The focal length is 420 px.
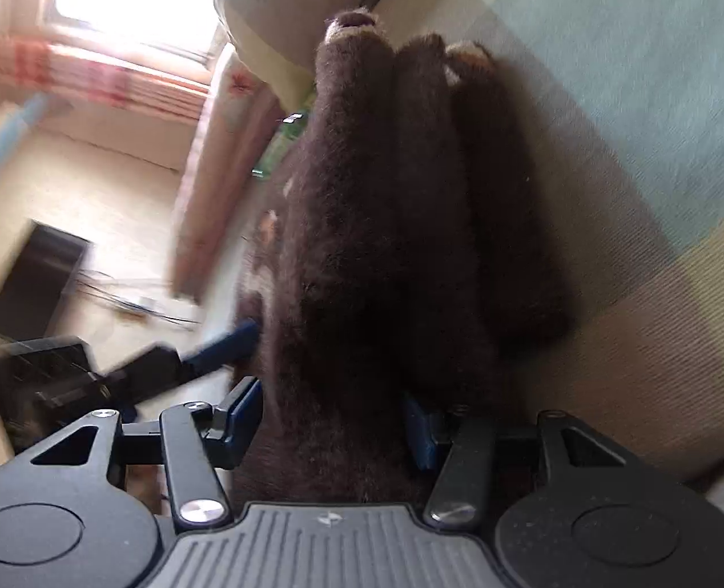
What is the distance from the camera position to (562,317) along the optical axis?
138 mm

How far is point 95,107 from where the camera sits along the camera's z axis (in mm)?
2360

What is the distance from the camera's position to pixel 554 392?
0.131 meters

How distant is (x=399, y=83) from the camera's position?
170 mm

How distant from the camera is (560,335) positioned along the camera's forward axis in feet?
0.449

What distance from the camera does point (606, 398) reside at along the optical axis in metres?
0.112

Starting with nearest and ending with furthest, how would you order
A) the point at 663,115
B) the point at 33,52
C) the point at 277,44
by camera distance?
the point at 663,115 → the point at 277,44 → the point at 33,52

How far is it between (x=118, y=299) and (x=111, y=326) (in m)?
0.153

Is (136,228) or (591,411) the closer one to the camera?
(591,411)

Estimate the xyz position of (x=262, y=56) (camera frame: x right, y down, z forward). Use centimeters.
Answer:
(-16.2, -40.5, 63.4)

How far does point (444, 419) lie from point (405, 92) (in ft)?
0.440

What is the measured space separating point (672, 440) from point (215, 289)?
1201 millimetres

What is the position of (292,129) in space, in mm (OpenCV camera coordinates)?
(-114, -279, 681)

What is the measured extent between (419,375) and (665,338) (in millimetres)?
80

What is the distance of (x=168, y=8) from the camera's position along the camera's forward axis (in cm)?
208.0

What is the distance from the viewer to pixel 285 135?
2.269 feet

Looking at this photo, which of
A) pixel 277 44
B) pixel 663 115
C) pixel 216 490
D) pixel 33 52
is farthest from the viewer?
pixel 33 52

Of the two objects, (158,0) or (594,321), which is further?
(158,0)

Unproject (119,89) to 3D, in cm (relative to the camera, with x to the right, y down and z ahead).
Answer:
(-158.9, -137.3, 227.4)

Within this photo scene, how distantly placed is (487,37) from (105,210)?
102.19 inches

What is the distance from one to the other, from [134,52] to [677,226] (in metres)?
3.016

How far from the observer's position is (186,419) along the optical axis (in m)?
0.086

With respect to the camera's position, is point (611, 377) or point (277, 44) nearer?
point (611, 377)
